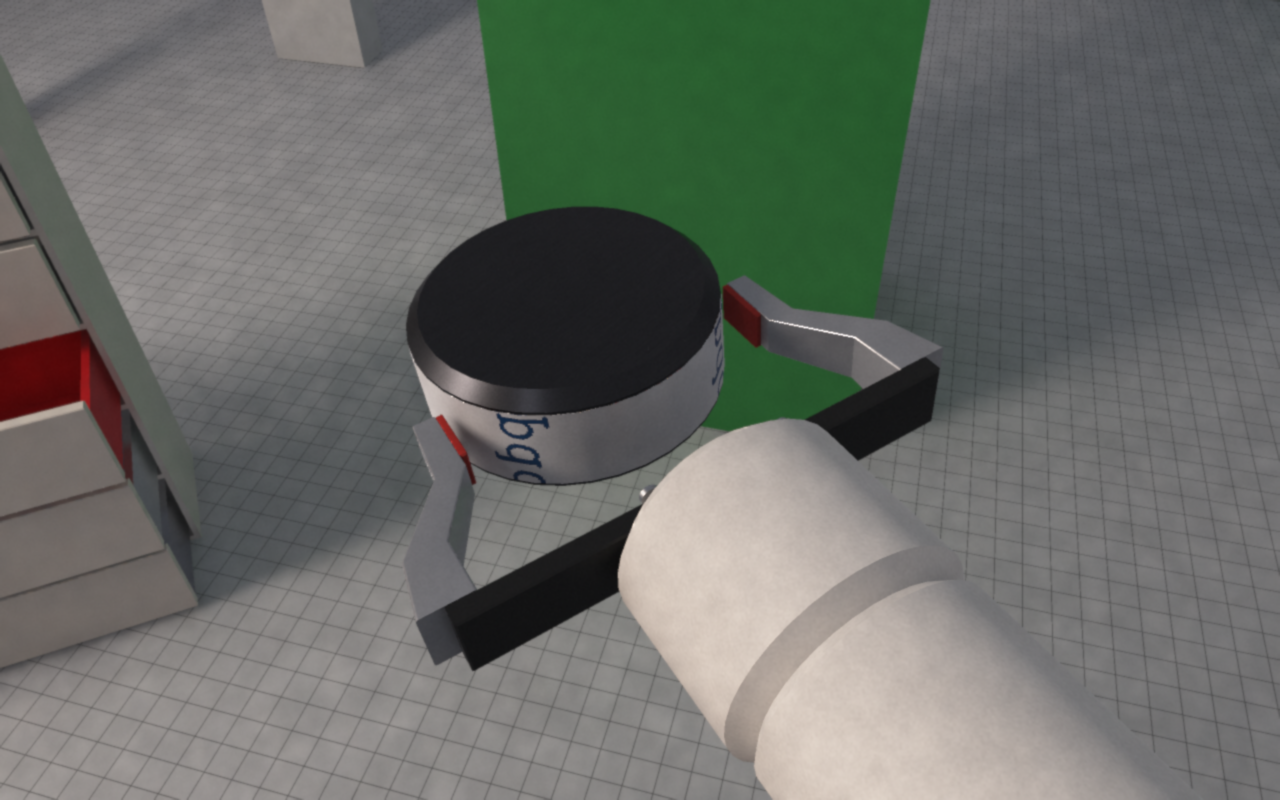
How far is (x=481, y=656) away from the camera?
21.3 cm

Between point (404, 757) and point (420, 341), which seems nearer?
point (420, 341)

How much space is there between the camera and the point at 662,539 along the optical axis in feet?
0.654

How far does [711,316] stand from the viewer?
25.6 centimetres

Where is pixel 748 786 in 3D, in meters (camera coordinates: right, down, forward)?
(0.105, 0.375, 0.966)

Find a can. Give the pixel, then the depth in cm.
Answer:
[570,344], 24.9 cm

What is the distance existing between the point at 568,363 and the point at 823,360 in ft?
0.231

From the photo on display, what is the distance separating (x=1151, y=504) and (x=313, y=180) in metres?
1.451

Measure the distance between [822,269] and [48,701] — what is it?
3.110 ft

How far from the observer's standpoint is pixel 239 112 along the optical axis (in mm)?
2003

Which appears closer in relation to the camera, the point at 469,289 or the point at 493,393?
the point at 493,393

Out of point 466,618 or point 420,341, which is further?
point 420,341

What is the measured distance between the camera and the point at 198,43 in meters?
2.249

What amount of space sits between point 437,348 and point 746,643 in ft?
0.380

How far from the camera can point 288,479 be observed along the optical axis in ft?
4.176

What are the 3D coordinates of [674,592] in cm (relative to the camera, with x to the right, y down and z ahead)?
(0.7, 3.8, 19.5)

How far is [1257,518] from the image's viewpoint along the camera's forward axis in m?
1.193

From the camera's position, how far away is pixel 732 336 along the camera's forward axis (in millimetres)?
1202
